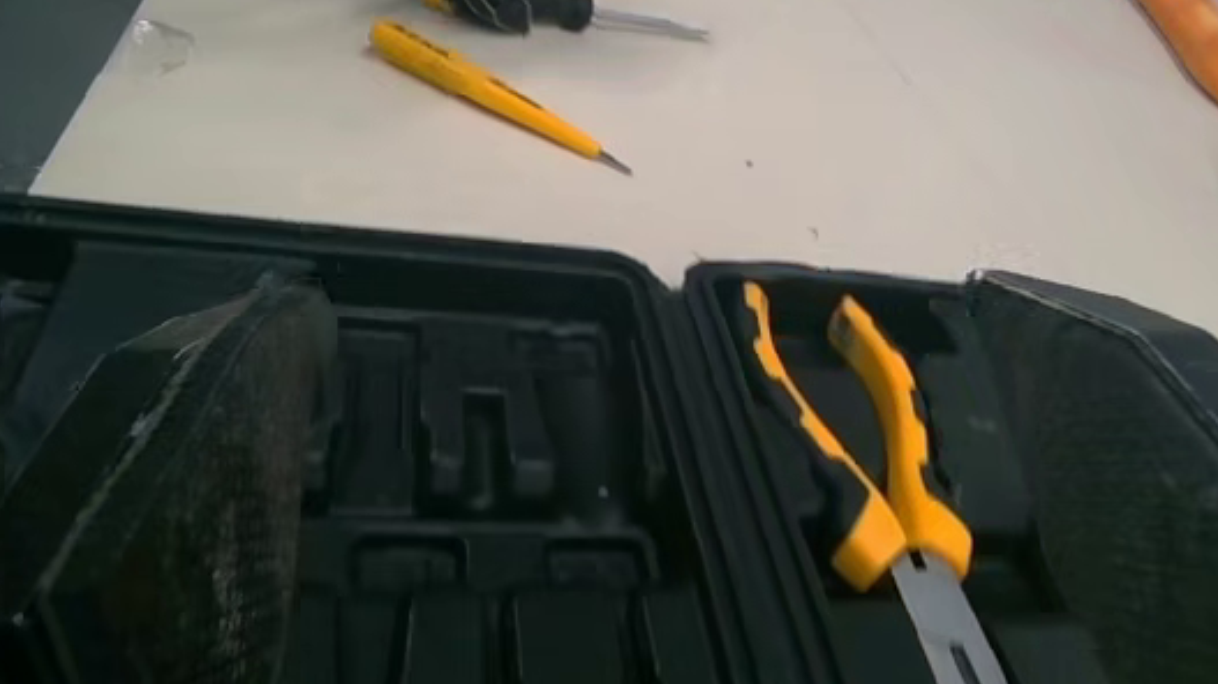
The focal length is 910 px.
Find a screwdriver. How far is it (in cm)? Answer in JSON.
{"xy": [414, 54], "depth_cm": 36.5}
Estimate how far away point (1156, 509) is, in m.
0.067
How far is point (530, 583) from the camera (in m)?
0.194
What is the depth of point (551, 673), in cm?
17.5
